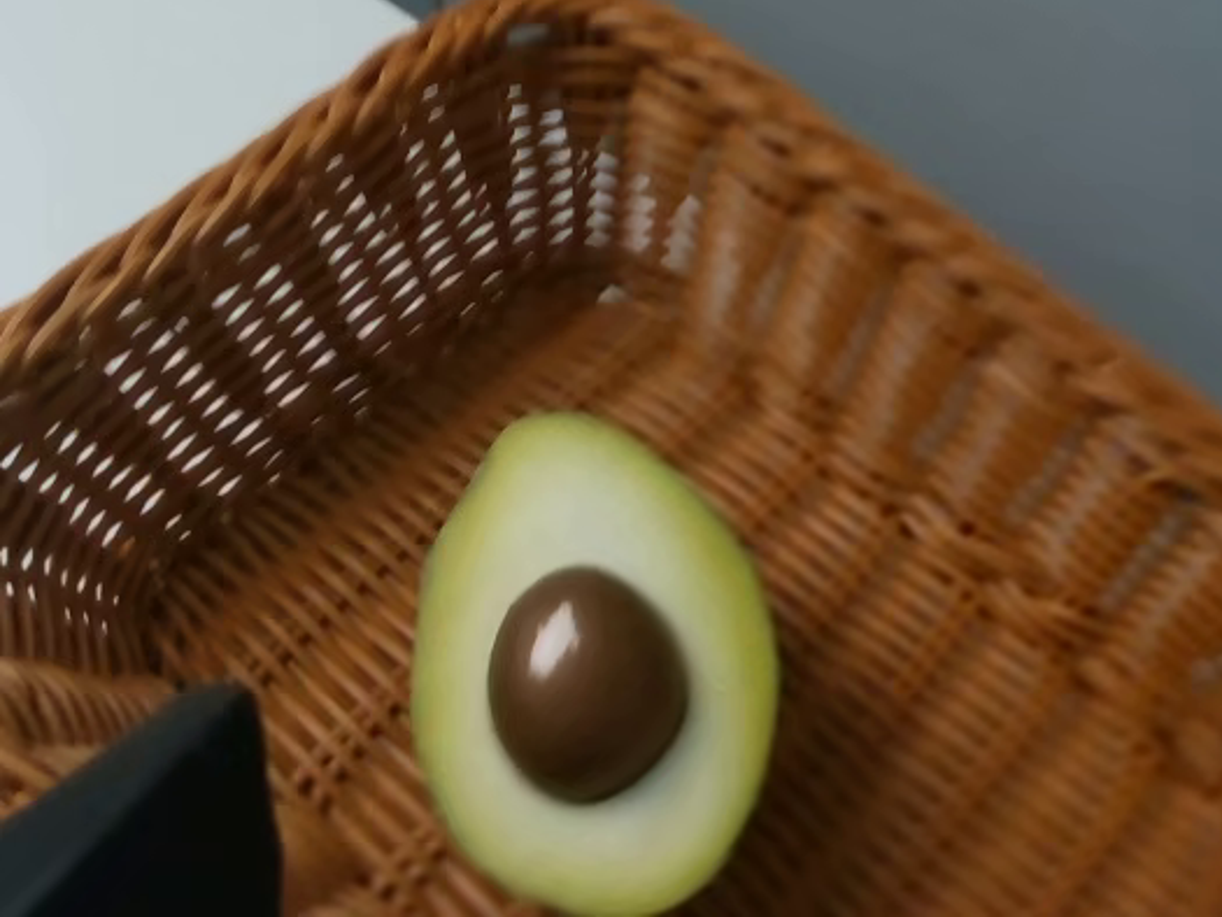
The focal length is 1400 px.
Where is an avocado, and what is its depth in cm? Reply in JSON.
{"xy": [597, 659], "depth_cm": 22.9}
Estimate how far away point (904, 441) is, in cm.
30.3
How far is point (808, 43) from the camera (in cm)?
52.4
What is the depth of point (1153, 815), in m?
0.282
